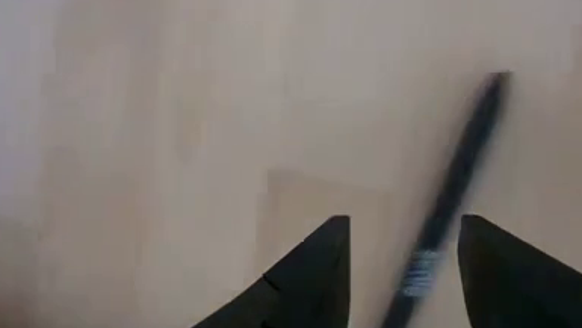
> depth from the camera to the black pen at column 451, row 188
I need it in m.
Around 0.16 m.
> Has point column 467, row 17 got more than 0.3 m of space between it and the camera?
No.
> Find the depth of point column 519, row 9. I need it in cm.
Around 15 cm.
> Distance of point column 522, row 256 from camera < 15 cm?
Yes.
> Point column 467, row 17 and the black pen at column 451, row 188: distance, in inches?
Around 2 in.
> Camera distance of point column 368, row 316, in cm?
Around 18 cm.
